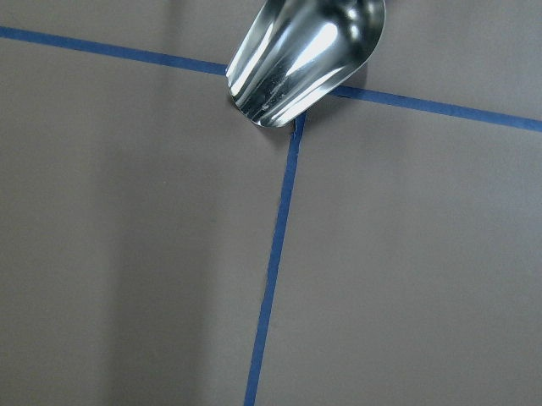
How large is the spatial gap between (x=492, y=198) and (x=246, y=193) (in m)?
0.227

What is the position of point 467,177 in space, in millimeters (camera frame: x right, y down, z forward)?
(179, -23, 360)

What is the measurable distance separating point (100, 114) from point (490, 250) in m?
0.381

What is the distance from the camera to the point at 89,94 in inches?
14.06

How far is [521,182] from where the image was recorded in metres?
0.361

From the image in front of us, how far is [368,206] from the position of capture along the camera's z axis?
0.361 m

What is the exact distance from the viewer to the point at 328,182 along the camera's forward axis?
361mm

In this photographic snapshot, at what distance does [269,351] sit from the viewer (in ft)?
1.202

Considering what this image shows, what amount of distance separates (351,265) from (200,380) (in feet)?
0.585

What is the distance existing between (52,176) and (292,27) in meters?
0.253

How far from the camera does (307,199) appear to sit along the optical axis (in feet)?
1.185

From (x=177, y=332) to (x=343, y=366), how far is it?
0.520 ft

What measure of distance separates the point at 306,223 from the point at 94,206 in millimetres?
196

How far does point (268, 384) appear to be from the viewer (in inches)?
14.47

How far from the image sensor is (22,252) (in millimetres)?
362

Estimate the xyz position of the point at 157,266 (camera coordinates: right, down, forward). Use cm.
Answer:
(-10.7, 6.1, 36.3)

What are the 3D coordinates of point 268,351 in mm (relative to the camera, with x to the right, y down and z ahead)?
(-3, 140, 366)

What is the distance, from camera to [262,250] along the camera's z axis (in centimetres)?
36.3
